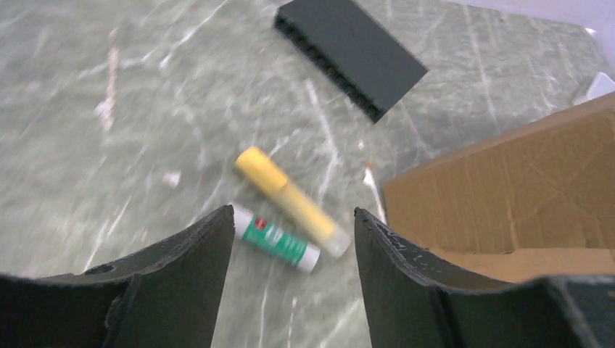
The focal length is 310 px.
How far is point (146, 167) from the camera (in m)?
0.245
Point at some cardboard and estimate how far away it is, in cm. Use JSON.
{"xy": [513, 195], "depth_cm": 19.3}
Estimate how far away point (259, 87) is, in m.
0.311
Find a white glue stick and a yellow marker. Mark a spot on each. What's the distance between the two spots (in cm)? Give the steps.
White glue stick: pixel (274, 241), depth ≈ 23.6 cm
Yellow marker: pixel (254, 164), depth ≈ 25.7 cm
Offset across the image ≈ 6.1 cm
Depth offset = 25.7 - 23.6 = 2.1 cm
Distance = sqrt(offset across the image^2 + depth offset^2) = sqrt(6.1^2 + 2.1^2) = 6.5 cm
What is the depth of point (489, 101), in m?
0.422
